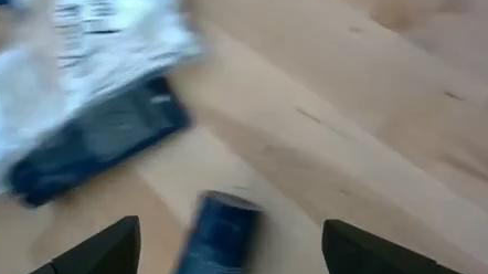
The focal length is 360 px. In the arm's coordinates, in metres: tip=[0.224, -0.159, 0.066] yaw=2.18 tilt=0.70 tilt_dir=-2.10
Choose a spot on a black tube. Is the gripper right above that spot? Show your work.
Black tube: at (202, 266)
Where the gripper would land: (267, 247)
Error right in the picture ≈ -0.024 m
Error up in the picture ≈ -0.010 m
Picture right, in the arm's axes = (cos(yaw), sin(yaw)) = (cos(2.18), sin(2.18)) = (-0.572, 0.820)
Picture up, in the arm's axes = (-sin(yaw), cos(yaw)) = (-0.820, -0.572)
Move = error right · picture right + error up · picture up = -0.024 · (-0.572, 0.820) + (-0.010) · (-0.820, -0.572) = (0.022, -0.014) m
Goal = tip + move = (0.224, -0.159) + (0.022, -0.014) = (0.246, -0.173) m
Distance to move = √(0.022² + (-0.014)²) = 0.026 m
Lined up (within 0.02 m)? 0.026 ≥ 0.02, so no
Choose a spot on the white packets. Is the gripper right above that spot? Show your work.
White packets: at (64, 58)
Where the gripper would land: (267, 247)
Error right in the picture ≈ -0.108 m
Error up in the picture ≈ 0.108 m
Picture right, in the arm's axes = (cos(yaw), sin(yaw)) = (cos(2.18), sin(2.18)) = (-0.572, 0.820)
Picture up, in the arm's axes = (-sin(yaw), cos(yaw)) = (-0.820, -0.572)
Move = error right · picture right + error up · picture up = -0.108 · (-0.572, 0.820) + 0.108 · (-0.820, -0.572) = (-0.027, -0.150) m
Goal = tip + move = (0.224, -0.159) + (-0.027, -0.150) = (0.197, -0.309) m
Distance to move = √((-0.027)² + (-0.150)²) = 0.152 m
Lined up (within 0.02 m)? 0.152 ≥ 0.02, so no
